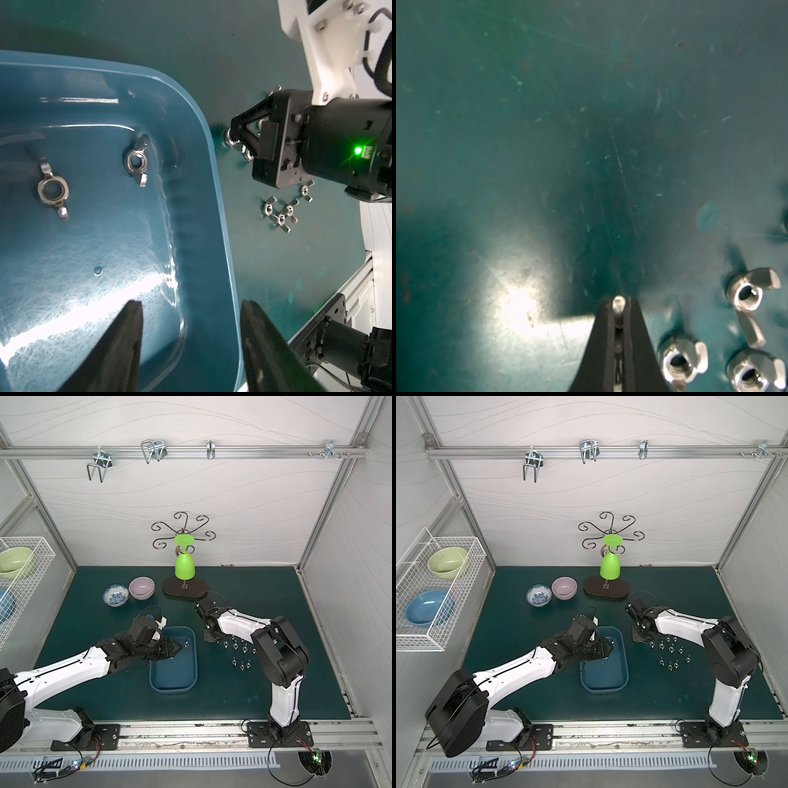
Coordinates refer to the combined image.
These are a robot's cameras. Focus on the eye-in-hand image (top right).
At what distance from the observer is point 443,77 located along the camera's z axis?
0.312 ft

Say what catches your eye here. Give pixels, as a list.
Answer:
- silver metal wing nut (617, 302)

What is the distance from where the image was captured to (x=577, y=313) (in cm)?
10.7

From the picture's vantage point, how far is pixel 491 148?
0.322 ft

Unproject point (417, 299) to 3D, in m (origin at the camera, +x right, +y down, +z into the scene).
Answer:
(-0.080, 0.044, 0.105)

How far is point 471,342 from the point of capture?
4.27 inches

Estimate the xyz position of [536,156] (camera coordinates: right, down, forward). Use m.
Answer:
(-0.024, -0.016, 0.099)

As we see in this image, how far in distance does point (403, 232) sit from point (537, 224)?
0.193ft

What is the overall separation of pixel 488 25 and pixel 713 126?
0.346 ft

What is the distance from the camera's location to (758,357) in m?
0.105

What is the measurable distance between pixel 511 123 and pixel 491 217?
40 mm

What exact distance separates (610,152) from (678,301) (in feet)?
0.251

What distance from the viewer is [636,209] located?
10.2 cm

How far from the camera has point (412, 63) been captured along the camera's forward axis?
9.4cm

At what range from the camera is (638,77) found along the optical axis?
0.096 metres
